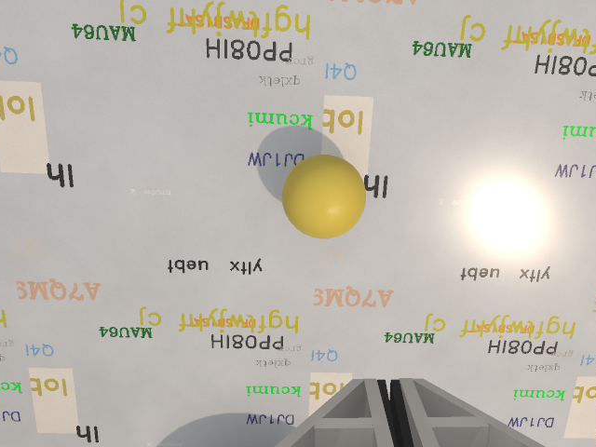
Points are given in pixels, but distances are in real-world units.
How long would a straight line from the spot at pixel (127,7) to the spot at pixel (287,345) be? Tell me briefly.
Just about 18.9 cm.
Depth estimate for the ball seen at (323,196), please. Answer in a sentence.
It's 26.7 cm away.
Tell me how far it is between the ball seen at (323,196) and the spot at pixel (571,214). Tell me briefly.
Just about 13.9 cm.
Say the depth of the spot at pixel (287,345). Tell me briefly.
Somewhere near 33.8 cm.
